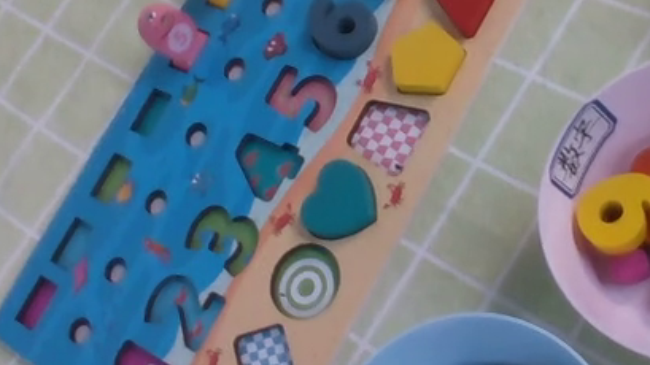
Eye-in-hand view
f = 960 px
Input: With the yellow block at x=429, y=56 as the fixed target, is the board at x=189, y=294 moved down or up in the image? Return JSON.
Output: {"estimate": "up"}
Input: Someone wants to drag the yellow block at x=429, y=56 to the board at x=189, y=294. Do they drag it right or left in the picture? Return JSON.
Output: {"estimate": "left"}
